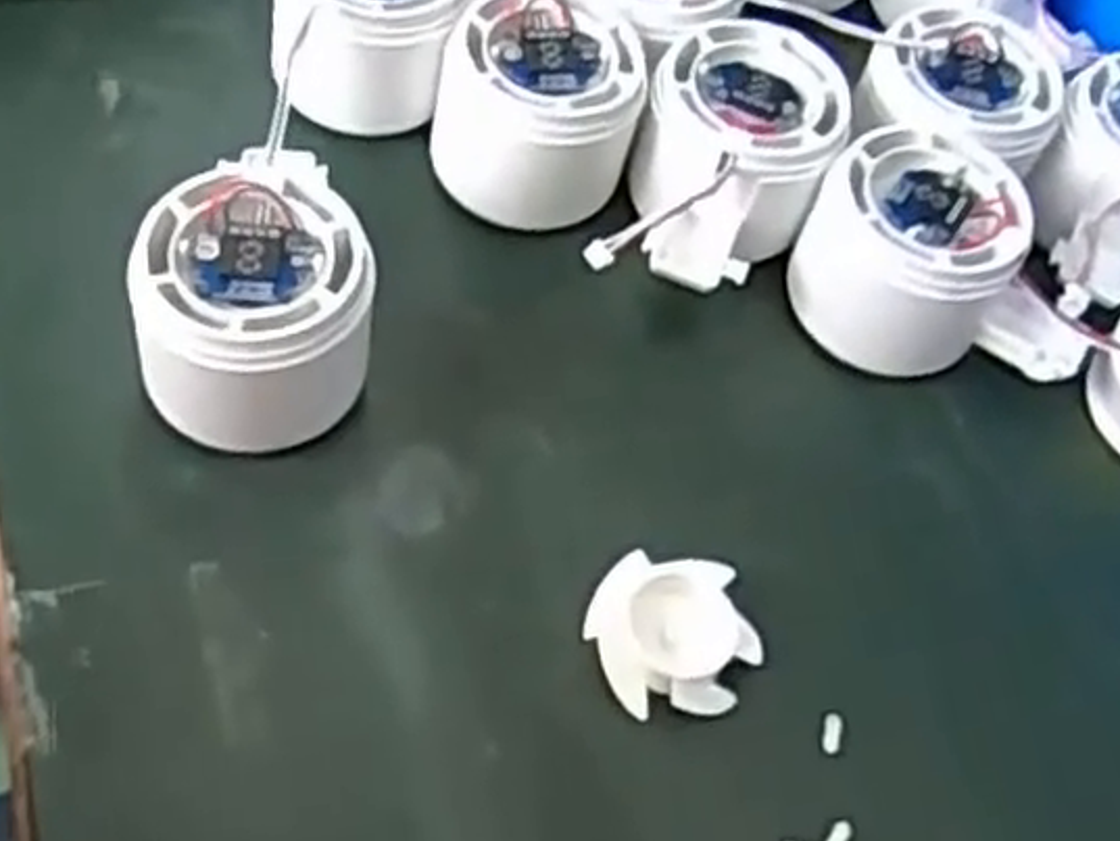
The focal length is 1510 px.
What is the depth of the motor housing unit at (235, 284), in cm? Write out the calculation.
Edges: (256, 147), (254, 457)
Physical size ~ 7.9 cm
Apparent size = sqrt((256 - 254)**2 + (457 - 147)**2) = 310 px
Depth = focal length * physical size / apparent size = 1510 * 7.9 / 310 = 38.5 cm
